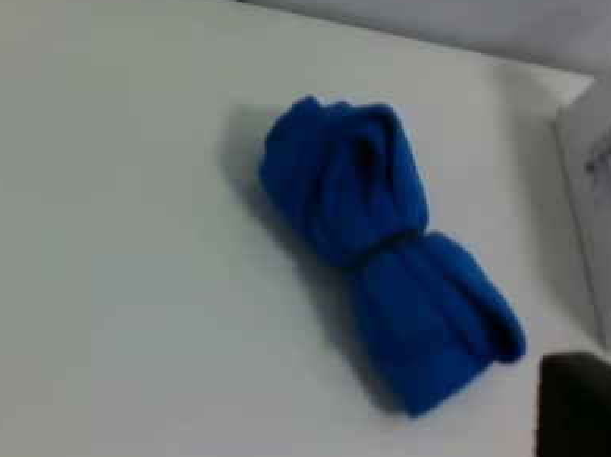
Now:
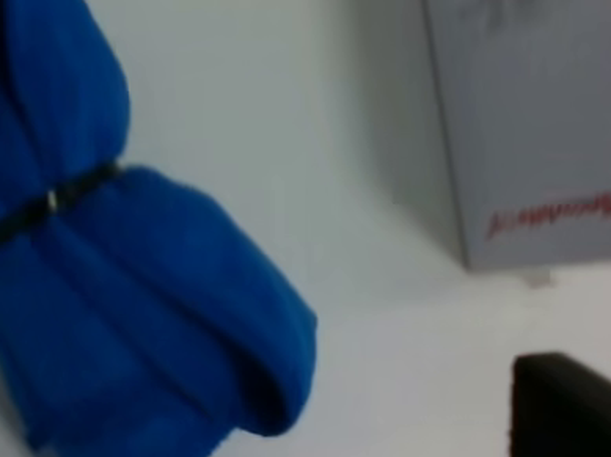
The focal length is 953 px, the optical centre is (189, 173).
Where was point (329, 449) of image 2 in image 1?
[529, 424]
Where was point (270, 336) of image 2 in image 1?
[507, 306]
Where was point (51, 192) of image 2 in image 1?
[399, 234]
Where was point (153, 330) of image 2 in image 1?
[450, 296]
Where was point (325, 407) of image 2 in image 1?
[526, 402]
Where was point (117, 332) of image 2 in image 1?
[432, 295]
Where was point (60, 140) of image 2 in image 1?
[408, 206]
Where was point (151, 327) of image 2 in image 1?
[449, 294]
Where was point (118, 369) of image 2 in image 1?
[432, 314]
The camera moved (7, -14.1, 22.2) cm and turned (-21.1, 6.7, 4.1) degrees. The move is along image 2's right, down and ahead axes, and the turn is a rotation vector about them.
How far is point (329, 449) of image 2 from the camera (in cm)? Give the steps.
Match in image 1: (529, 424)
Lens distortion: small
With the camera's turn undone = (529, 424) rotated by (21.1, -6.7, -4.1) degrees = (405, 45)
Disparity in y = 45 − 449 = -404 px
Pixels from centre = 45 − 173 = -128 px
Depth = (focal length × move down − pixels from centre × move ahead) ÷ disparity = (953 × (-14.1) − (-128) × 22.2) ÷ (-404) = (-13437.3 − (-2841.6)) ÷ (-404) = -10595.7 ÷ (-404) = 26.2 cm
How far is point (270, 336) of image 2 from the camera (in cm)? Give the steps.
Match in image 1: (507, 306)
Lens distortion: small
With the camera's turn undone = (507, 306) rotated by (21.1, -6.7, -4.1) degrees = (387, -68)
Disparity in y = -68 − 336 = -404 px
Pixels from centre = -68 − 173 = -241 px
Depth = (focal length × move down − pixels from centre × move ahead) ÷ disparity = (953 × (-14.1) − (-241) × 22.2) ÷ (-404) = (-13437.3 − (-5350.2)) ÷ (-404) = -8087.1 ÷ (-404) = 20.0 cm
